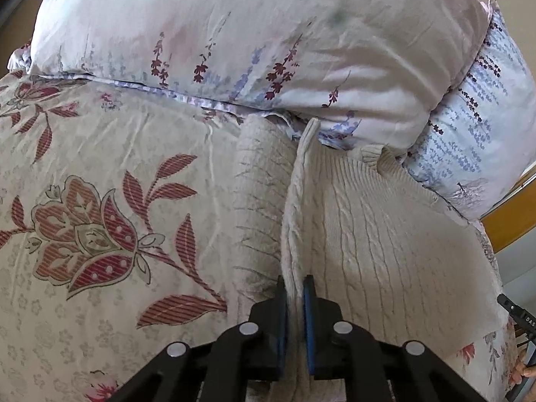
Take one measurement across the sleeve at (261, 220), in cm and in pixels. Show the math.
Real span ~ 3.1 cm
Opposite edges: (232, 217), (282, 223)
Apparent span = sqrt((282 - 232)**2 + (223 - 217)**2) = 50 px
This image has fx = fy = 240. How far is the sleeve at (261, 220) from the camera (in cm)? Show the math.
Depth = focal length * real span / apparent span = 240 * 3.1 / 50 = 14.9 cm
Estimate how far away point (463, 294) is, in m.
0.24
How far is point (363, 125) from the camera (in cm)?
22.5
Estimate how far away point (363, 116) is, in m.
0.22
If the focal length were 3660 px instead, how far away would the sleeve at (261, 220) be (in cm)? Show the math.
Depth = focal length * real span / apparent span = 3660 * 3.1 / 50 = 226.9 cm
